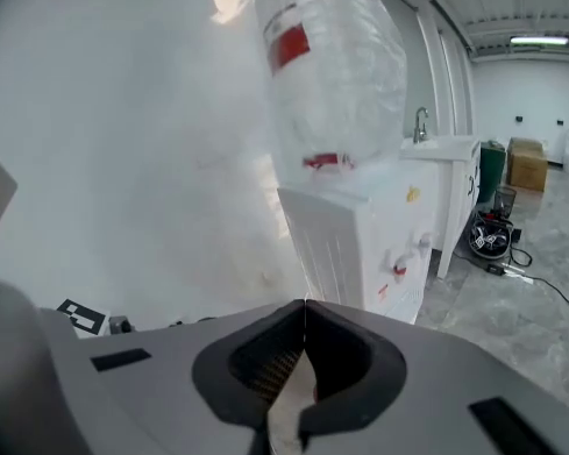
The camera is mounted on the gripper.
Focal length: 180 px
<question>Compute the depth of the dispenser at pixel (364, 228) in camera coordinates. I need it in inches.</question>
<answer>9.0 inches</answer>
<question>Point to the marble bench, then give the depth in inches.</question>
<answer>not visible</answer>
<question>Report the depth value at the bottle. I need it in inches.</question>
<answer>7.4 inches</answer>
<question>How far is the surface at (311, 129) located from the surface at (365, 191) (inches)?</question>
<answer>5.7 inches</answer>
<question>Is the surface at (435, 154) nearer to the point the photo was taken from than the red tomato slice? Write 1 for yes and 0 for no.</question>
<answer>not in this picture</answer>
